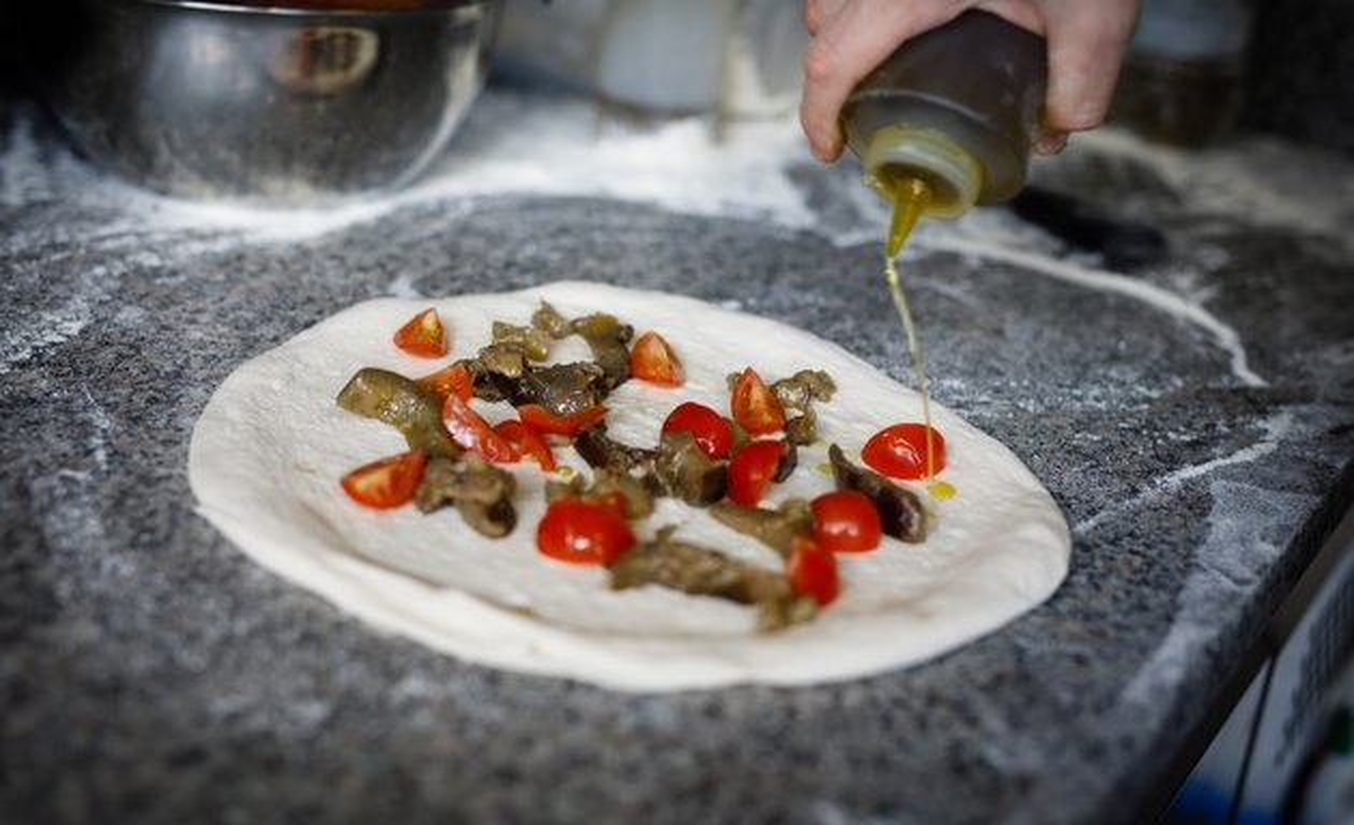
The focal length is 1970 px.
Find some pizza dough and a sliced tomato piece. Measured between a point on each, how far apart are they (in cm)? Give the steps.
Pizza dough: at (570, 604), depth ~ 64.7 cm
Sliced tomato piece: at (583, 533), depth ~ 66.5 cm
Gap across the image ~ 2.2 cm
Depth gap = 66.5 - 64.7 = 1.8 cm
Straight-line distance = sqrt(gap across the image**2 + depth gap**2) = sqrt(2.2**2 + 1.8**2) = 2.8 cm
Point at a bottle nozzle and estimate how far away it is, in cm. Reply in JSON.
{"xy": [923, 166], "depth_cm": 67.9}
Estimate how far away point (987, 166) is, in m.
0.687
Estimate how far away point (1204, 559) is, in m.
0.716
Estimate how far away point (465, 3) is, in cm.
93.0
